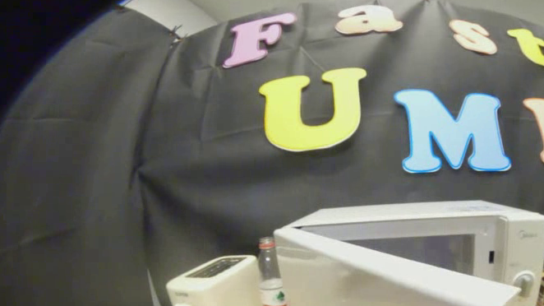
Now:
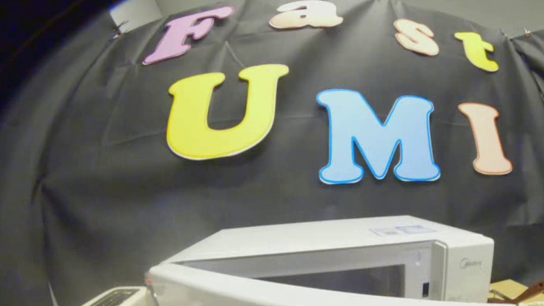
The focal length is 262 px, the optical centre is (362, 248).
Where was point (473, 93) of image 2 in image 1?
[535, 89]
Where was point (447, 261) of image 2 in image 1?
[508, 232]
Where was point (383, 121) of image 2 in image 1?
[455, 117]
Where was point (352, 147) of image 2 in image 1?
[430, 141]
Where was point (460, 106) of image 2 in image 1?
[525, 101]
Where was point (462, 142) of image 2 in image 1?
[529, 136]
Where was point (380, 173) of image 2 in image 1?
[456, 164]
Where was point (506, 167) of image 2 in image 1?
out of view
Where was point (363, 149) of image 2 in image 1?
[440, 142]
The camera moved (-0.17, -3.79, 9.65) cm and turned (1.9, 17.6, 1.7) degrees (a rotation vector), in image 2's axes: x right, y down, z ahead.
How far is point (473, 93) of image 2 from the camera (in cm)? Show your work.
Match in image 1: (535, 89)
Lens distortion: too large to triangulate
Depth by eye ~ 75.6 cm
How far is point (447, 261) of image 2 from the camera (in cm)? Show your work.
Match in image 1: (508, 232)
Lens distortion: too large to triangulate
Depth by eye ~ 31.0 cm
